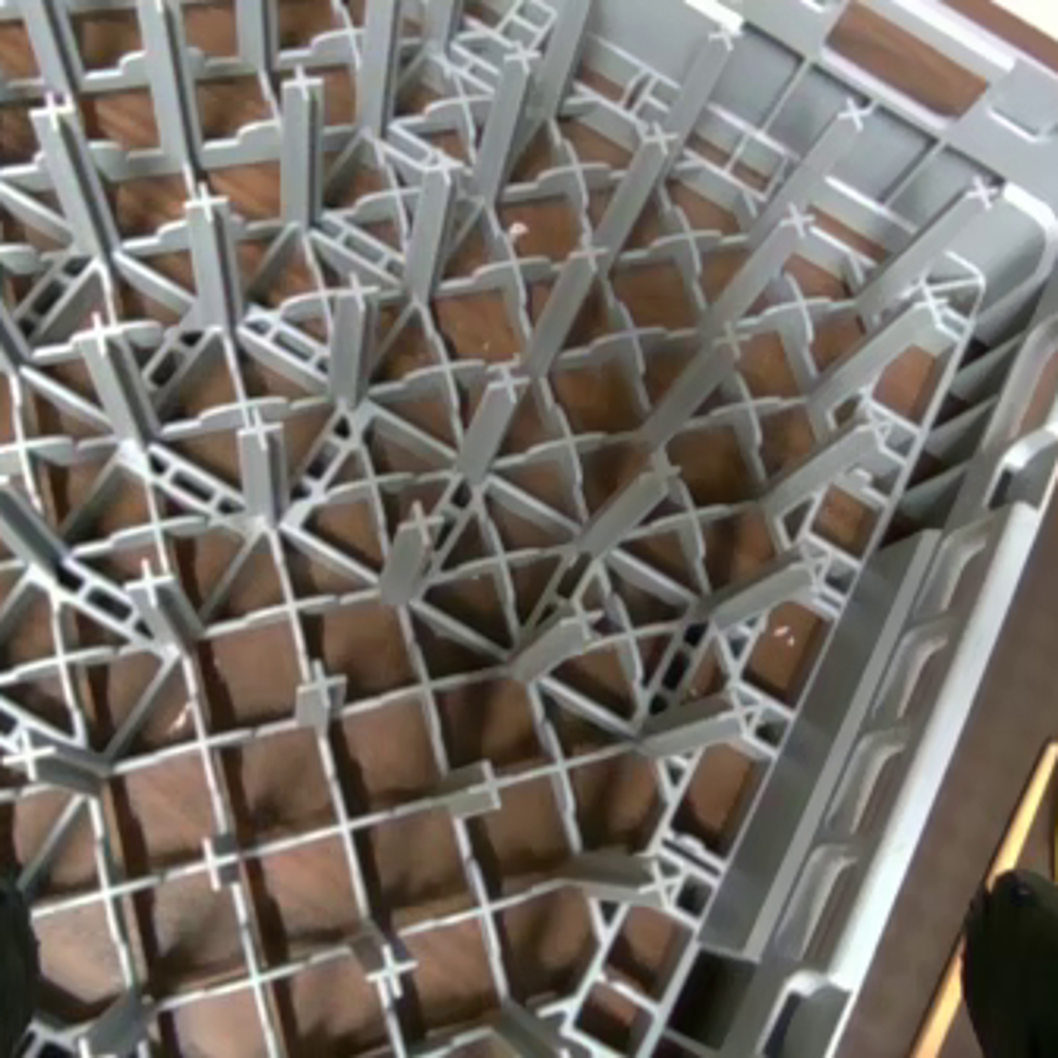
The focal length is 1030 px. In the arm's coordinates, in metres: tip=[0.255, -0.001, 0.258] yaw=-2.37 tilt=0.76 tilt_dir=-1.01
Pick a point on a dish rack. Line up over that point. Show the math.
Dish rack: pixel (269, 445)
Where the gripper would land: (331, 878)
Offset right in the image ≈ -0.028 m
Offset up in the image ≈ 0.121 m
Image right, in the arm's axes = (cos(yaw), sin(yaw)) = (cos(-2.37), sin(-2.37)) = (-0.717, -0.697)
Image up, in the arm's axes = (-sin(yaw), cos(yaw)) = (0.697, -0.717)
Move = offset right × image right + offset up × image up = -0.028 × (-0.717, -0.697) + 0.121 × (0.697, -0.717) = (0.104, -0.067) m
Target = tip + move = (0.255, -0.001) + (0.104, -0.067) = (0.359, -0.068) m
Length of the move = √(0.104² + (-0.067)²) = 0.124 m
Lined up before moving (within 0.02 m)? 0.124 ≥ 0.02, so no
